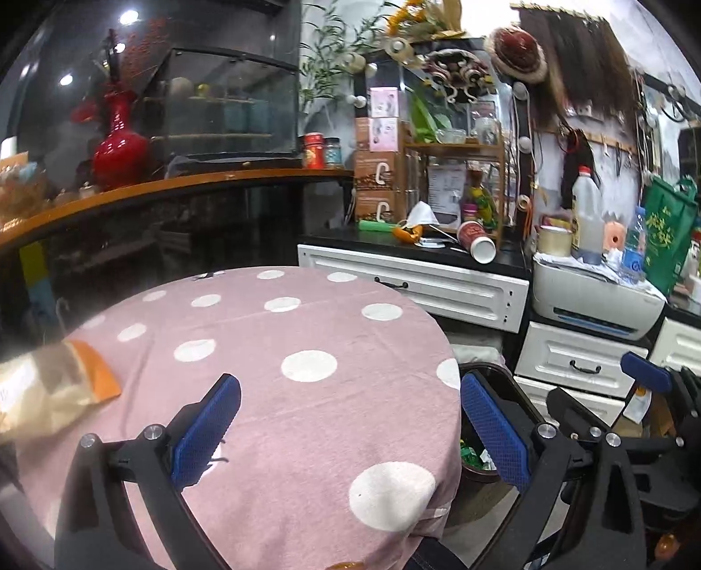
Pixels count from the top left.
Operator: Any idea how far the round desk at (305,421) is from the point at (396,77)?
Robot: 128.4 centimeters.
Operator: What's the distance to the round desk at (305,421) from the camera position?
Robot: 24.6 centimeters.
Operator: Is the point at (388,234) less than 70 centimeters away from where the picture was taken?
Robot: No.
